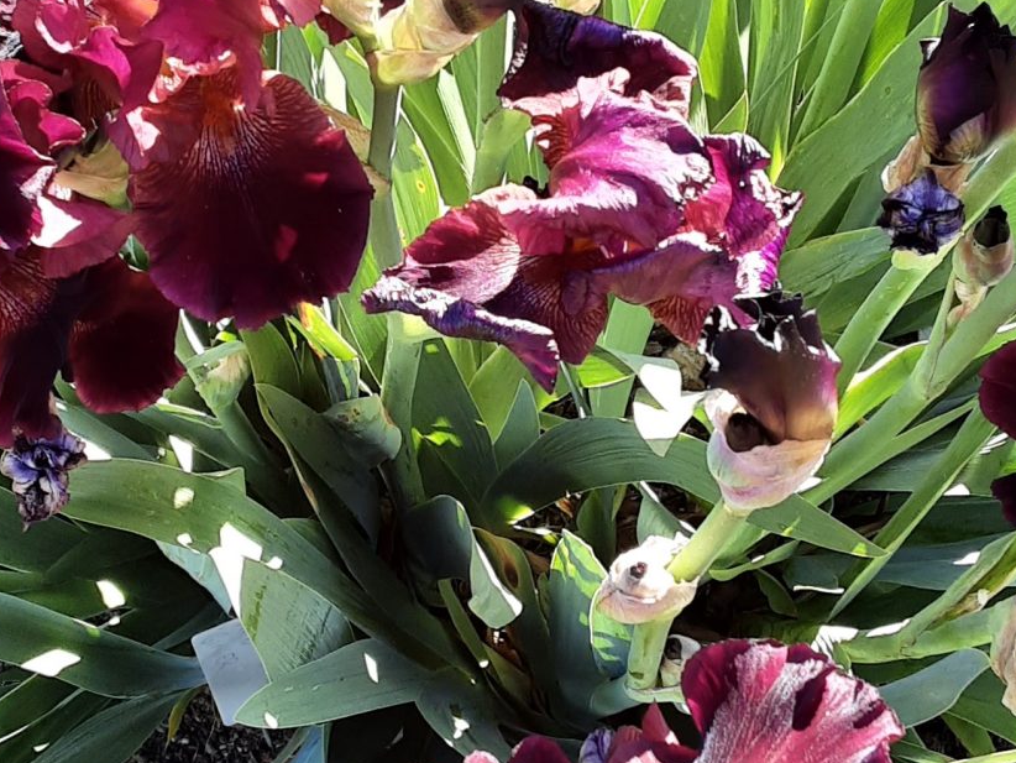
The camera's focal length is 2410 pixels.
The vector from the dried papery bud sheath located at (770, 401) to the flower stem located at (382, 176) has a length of 11.6 cm.
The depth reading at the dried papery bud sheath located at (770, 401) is 46.9 cm.
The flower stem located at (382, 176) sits 54.3 cm from the camera.
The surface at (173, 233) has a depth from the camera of 48.2 cm.
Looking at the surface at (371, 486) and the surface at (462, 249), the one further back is the surface at (371, 486).
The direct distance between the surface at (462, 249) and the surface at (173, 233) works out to 5.9 cm.
